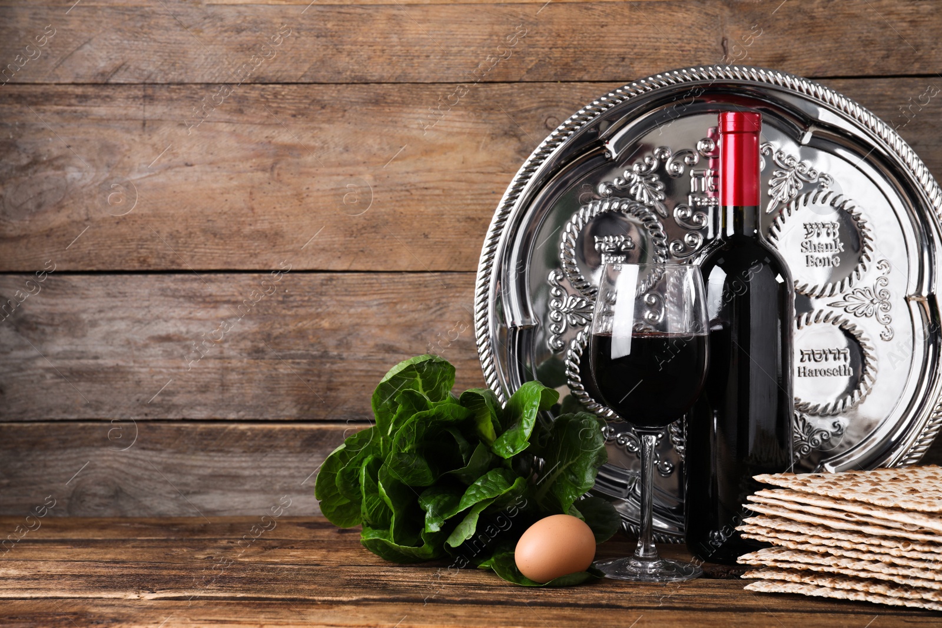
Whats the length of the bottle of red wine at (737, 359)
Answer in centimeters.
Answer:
30.2 centimeters
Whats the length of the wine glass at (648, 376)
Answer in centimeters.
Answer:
20.4 centimeters
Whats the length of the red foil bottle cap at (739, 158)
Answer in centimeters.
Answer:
6.3 centimeters
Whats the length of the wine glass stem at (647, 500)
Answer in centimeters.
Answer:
8.6 centimeters
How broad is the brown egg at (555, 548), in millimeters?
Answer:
38 millimeters
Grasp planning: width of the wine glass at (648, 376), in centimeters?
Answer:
7.1 centimeters
